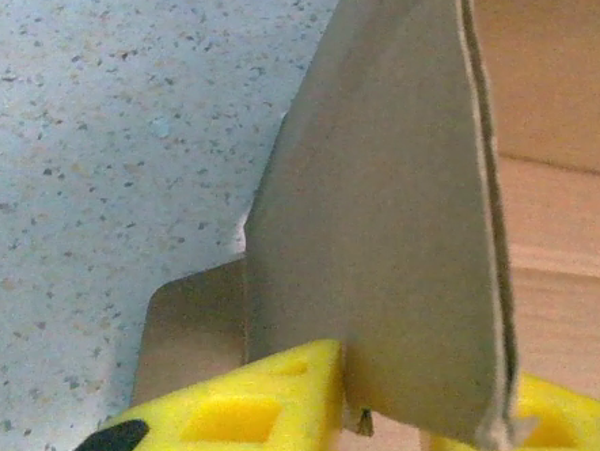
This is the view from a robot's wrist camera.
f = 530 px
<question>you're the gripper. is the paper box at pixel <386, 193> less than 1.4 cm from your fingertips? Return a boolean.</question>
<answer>False</answer>
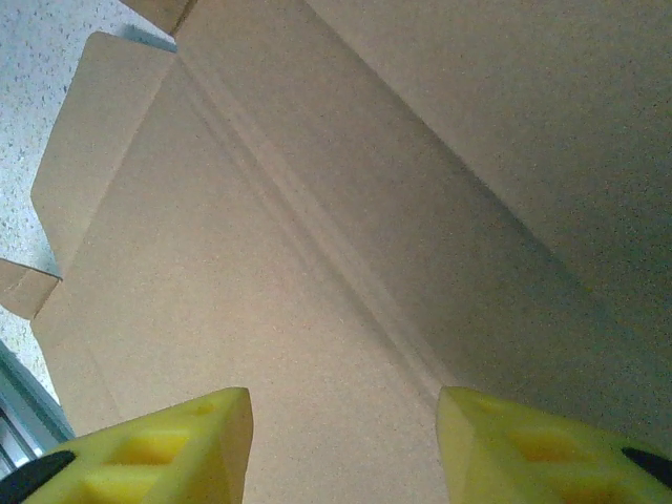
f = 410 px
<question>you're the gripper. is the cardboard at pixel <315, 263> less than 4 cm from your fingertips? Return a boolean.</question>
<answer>False</answer>
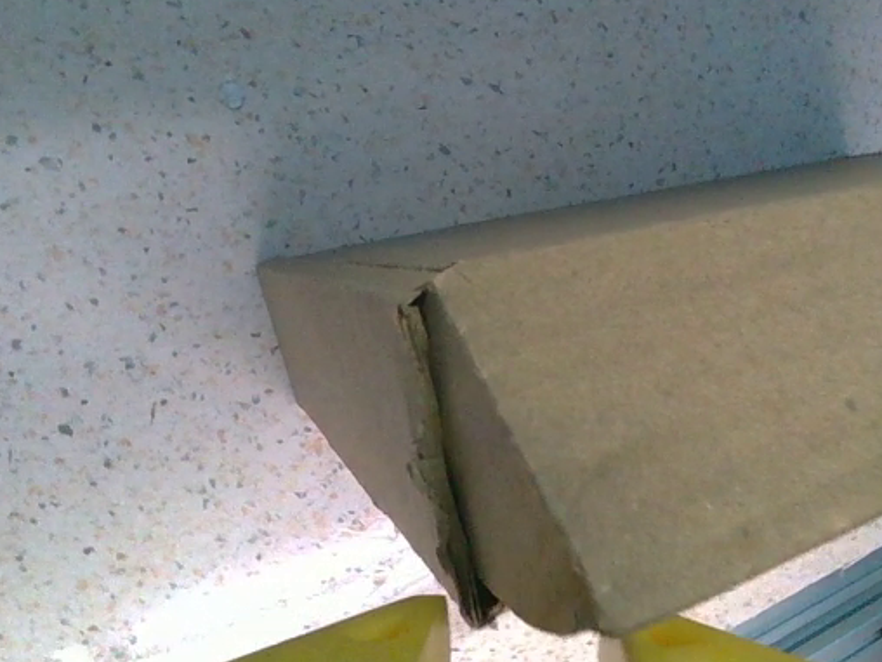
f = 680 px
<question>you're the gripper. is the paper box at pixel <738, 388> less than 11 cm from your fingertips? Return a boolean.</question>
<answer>True</answer>
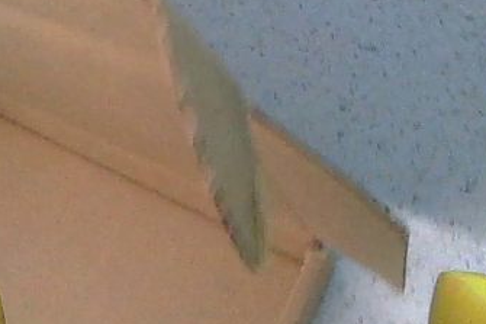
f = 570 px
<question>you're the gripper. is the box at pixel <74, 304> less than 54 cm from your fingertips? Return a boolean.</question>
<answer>True</answer>
